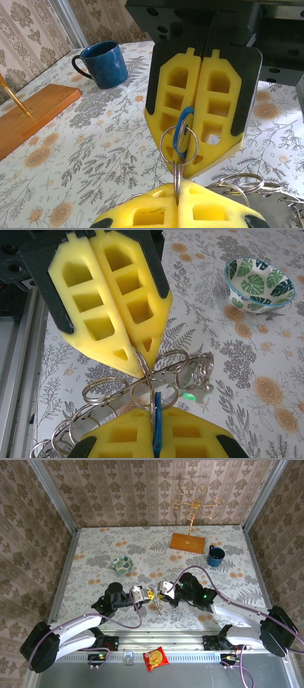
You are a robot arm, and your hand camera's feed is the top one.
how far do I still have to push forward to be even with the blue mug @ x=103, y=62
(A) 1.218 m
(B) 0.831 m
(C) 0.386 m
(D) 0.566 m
(C) 0.386 m
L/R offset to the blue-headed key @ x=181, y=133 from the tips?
Right 0.002 m.
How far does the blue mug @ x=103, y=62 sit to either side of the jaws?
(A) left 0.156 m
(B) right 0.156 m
(A) left 0.156 m
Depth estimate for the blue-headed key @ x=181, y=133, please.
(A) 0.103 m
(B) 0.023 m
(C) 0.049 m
(A) 0.103 m
